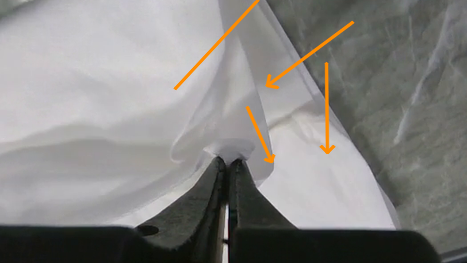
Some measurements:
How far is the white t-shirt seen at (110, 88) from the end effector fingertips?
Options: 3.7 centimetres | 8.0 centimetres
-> 8.0 centimetres
